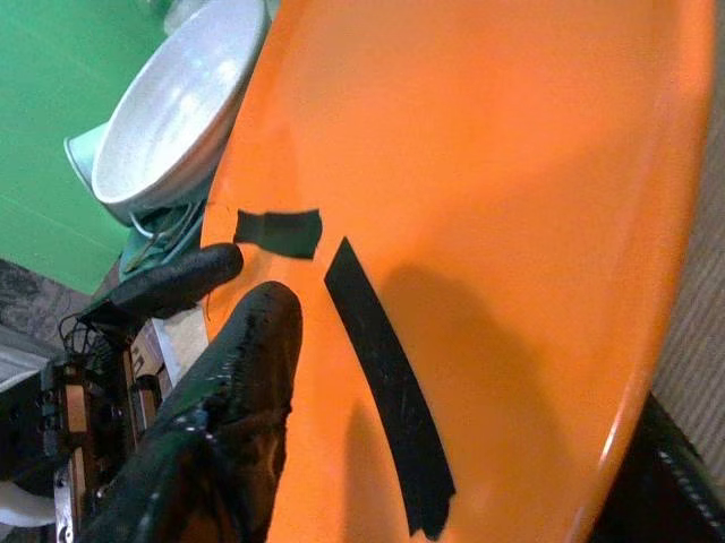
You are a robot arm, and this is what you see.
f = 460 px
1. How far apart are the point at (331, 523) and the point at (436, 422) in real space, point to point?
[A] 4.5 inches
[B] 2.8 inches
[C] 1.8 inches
[C] 1.8 inches
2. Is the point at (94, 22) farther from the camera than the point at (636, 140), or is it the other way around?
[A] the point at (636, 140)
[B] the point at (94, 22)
[B] the point at (94, 22)
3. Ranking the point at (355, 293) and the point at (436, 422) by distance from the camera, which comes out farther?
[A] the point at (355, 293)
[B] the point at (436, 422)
[A] the point at (355, 293)
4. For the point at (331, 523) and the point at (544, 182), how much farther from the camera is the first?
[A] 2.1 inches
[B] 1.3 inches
[B] 1.3 inches
